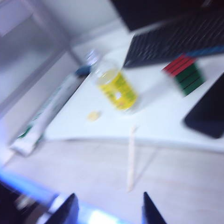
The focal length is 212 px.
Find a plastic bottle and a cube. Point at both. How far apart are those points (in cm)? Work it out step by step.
Plastic bottle: at (115, 89), depth ≈ 47.3 cm
Cube: at (185, 75), depth ≈ 43.6 cm
Difference across the image ≈ 14.9 cm
Depth difference = 47.3 - 43.6 = 3.7 cm
Straight-line distance = sqrt(difference across the image^2 + depth difference^2) = sqrt(14.9^2 + 3.7^2) = 15.4 cm
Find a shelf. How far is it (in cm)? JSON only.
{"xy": [165, 117], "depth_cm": 44.9}
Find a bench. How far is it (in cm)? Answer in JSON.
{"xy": [203, 187], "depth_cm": 36.6}
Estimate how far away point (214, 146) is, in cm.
34.2
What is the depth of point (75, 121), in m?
0.65
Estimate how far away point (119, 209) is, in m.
0.42
